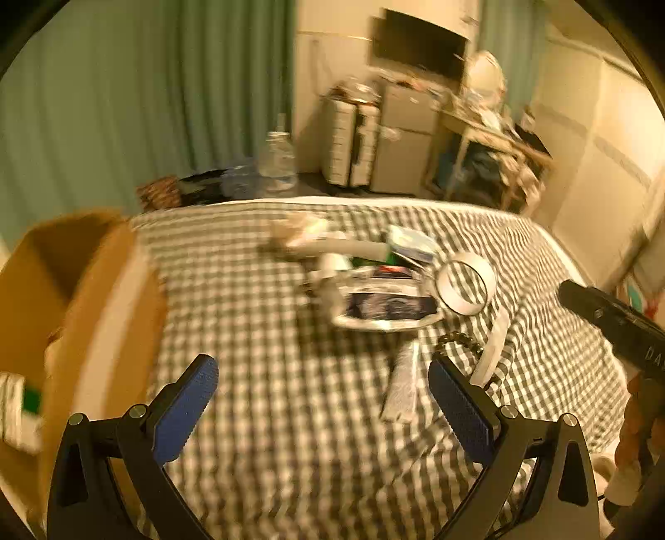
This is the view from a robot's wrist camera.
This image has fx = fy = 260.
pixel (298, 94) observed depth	55.2 inches
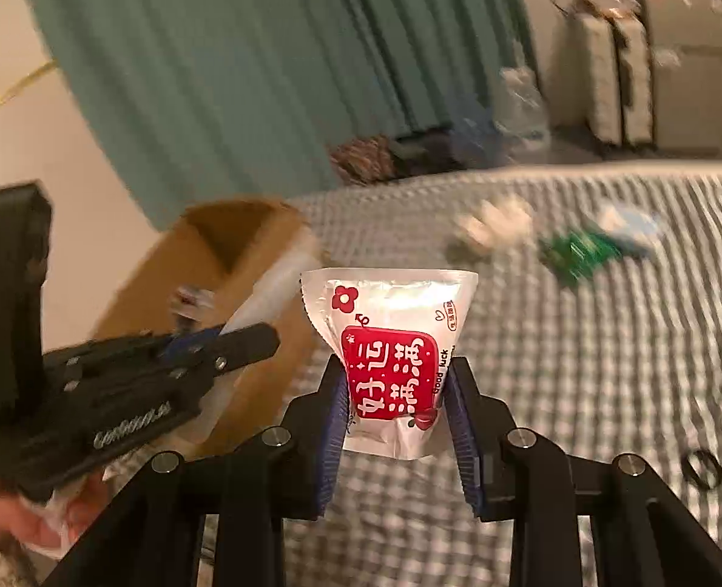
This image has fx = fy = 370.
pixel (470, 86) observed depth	68.5 inches
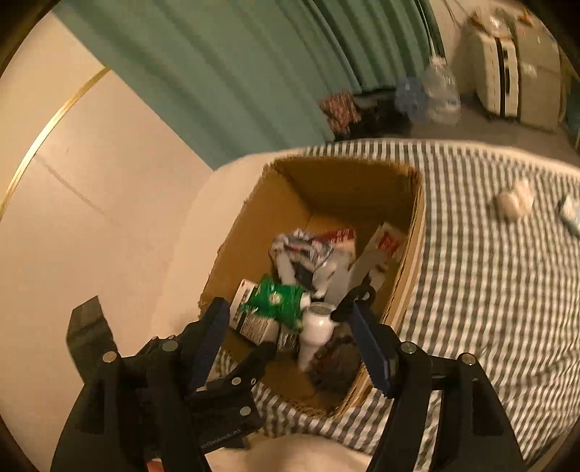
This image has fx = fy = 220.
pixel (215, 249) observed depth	20.8 inches
